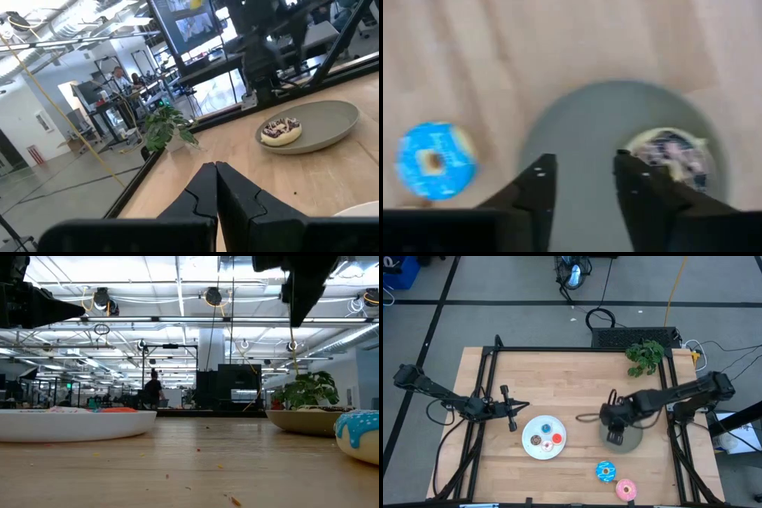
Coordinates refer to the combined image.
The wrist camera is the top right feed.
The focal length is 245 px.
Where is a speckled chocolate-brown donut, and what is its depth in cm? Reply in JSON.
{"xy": [670, 156], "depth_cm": 21.1}
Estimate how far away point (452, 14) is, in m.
0.253
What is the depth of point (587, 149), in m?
0.246
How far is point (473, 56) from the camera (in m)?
0.255
